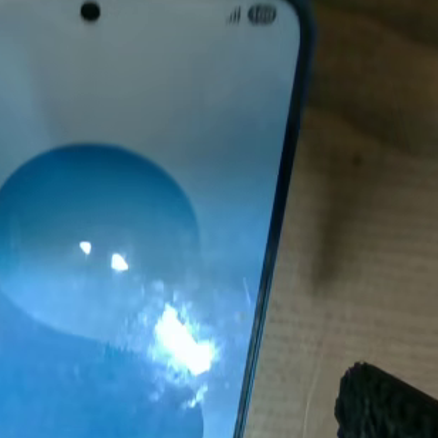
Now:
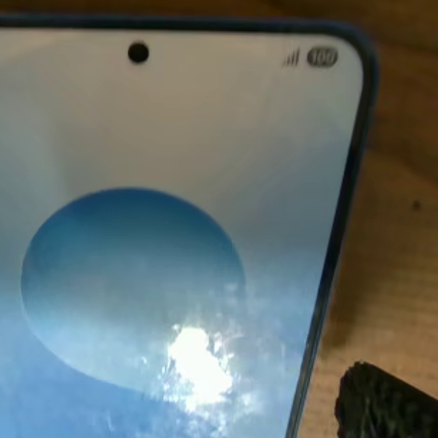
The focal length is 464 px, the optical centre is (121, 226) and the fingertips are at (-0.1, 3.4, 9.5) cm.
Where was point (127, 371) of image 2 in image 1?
[92, 324]
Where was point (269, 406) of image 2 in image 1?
[226, 352]
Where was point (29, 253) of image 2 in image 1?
out of view
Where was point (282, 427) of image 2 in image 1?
[239, 373]
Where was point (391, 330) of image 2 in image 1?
[340, 280]
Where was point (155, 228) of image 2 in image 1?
[113, 183]
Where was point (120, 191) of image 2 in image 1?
[78, 147]
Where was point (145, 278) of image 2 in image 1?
[107, 233]
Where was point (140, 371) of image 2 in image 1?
[104, 323]
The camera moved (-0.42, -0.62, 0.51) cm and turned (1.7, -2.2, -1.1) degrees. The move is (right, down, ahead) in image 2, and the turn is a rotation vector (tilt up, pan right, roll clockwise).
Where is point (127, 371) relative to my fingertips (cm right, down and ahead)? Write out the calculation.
Same point in image 1: (92, 324)
Lens distortion: small
Without the rotation = (92, 324) rotated by (-1.7, 2.2, 1.1) degrees = (108, 338)
Parallax in y = 338 - 371 = -33 px
Pixels from centre = 338 - 226 = 112 px
Depth = (focal length × move down - pixels from centre × move ahead) / parallax = (464 × (-0.62) - 112 × 0.51) / (-33) = (-287.68 - 57.12) / (-33) = -344.8 / (-33) = 10.4 cm
Right of the camera = (x - centre x) × depth / focal length = (127 - 121) × 10.4 / 464 = 0.1 cm
Down from the camera = (y - centre y) × depth / focal length = (371 - 226) × 10.4 / 464 = 3.2 cm
From the fingertips = (right, down, depth) - fingertips = (0.1, 3.2, 10.4) - (-0.1, 3.4, 9.5) = (0.2, -0.2, 0.9) cm
Is that point where the fingertips would close? maybe
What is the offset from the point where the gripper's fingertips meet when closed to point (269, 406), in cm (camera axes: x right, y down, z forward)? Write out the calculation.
Same point in image 1: (226, 352)
Lens distortion: small
Without the rotation = (226, 352) rotated by (-1.7, 2.2, 1.1) degrees = (243, 370)
Parallax in y = 370 - 406 = -36 px
Pixels from centre = 370 - 226 = 144 px
Depth = (focal length × move down - pixels from centre × move ahead) / parallax = (464 × (-0.62) - 144 × 0.51) / (-36) = (-287.68 - 73.44) / (-36) = -361.12 / (-36) = 10.0 cm
Right of the camera = (x - centre x) × depth / focal length = (269 - 121) × 10.0 / 464 = 3.2 cm
Down from the camera = (y - centre y) × depth / focal length = (406 - 226) × 10.0 / 464 = 3.9 cm
From the fingertips = (right, down, depth) - fingertips = (3.2, 3.9, 10.0) - (-0.1, 3.4, 9.5) = (3.3, 0.5, 0.5) cm
Is that point where the fingertips would close? maybe
